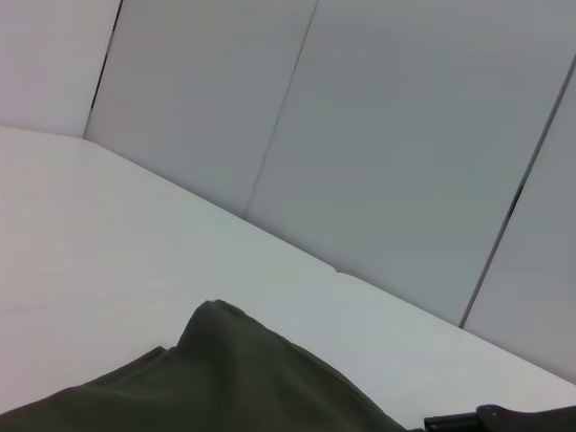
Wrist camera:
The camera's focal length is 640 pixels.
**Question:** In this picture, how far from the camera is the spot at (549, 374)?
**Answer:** 77.1 cm

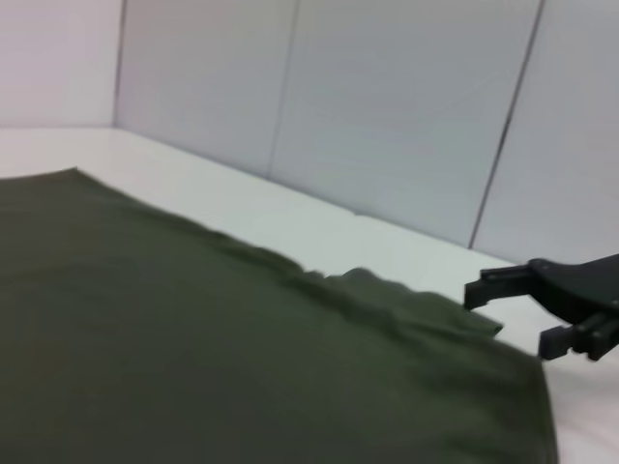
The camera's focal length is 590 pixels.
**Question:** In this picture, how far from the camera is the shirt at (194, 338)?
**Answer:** 47.4 cm

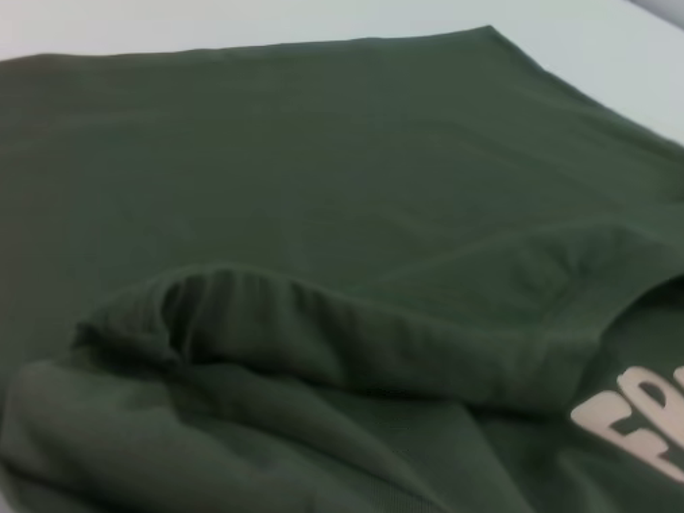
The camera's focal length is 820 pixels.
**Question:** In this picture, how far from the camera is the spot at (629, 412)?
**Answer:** 33.2 cm

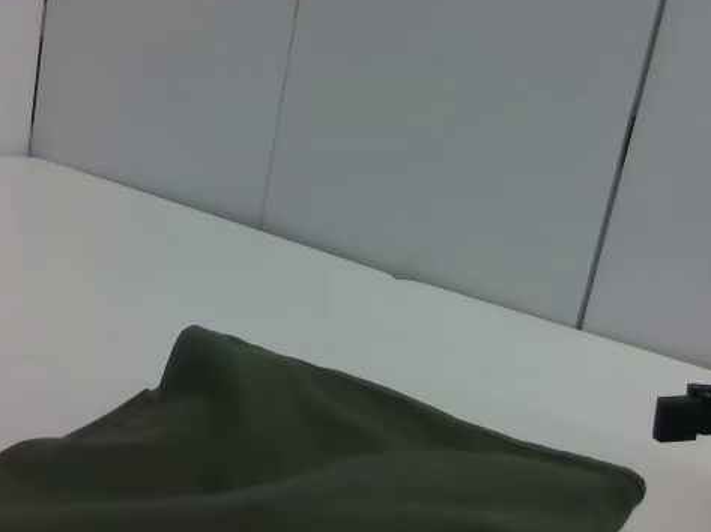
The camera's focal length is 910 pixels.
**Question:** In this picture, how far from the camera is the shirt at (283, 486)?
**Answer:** 42.2 cm

